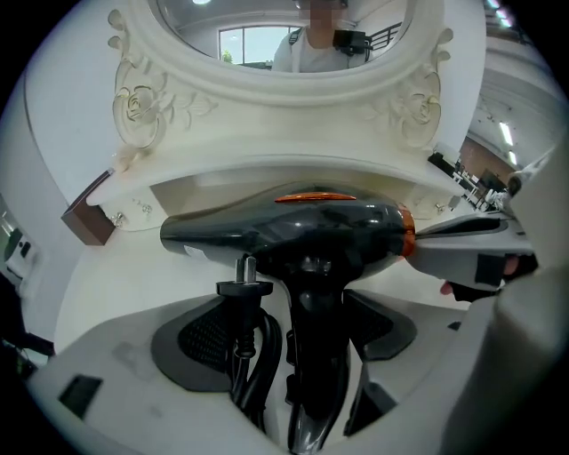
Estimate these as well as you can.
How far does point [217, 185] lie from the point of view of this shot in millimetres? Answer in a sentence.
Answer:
The depth is 245 mm.
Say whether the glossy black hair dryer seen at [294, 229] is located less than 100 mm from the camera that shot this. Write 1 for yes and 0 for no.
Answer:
1
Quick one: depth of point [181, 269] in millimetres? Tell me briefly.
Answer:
Around 133 mm.
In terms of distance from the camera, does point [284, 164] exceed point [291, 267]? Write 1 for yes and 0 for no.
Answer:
1
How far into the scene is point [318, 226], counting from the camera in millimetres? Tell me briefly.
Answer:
Close to 77 mm.
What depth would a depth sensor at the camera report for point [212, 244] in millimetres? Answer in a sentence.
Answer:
It's about 96 mm away.
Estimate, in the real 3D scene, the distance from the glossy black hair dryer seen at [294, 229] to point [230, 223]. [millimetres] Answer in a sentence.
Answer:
The distance is about 46 mm.
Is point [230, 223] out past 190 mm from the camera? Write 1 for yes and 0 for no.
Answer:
0
